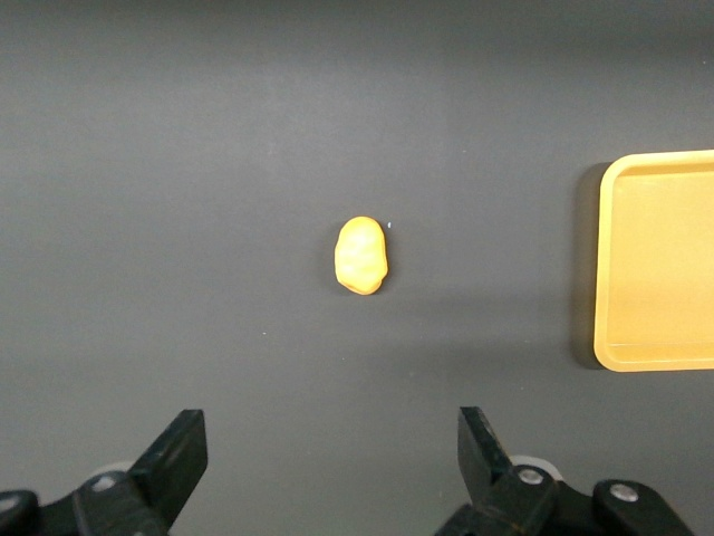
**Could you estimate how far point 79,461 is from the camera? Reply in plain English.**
629mm from the camera.

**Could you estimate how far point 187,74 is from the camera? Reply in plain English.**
526mm from the camera.

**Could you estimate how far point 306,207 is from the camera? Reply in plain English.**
548mm from the camera.

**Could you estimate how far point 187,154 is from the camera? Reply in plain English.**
543mm from the camera.

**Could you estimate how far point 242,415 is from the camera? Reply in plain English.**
603mm from the camera.

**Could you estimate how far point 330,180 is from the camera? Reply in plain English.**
541mm from the camera.

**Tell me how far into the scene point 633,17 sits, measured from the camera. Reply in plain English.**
492mm.

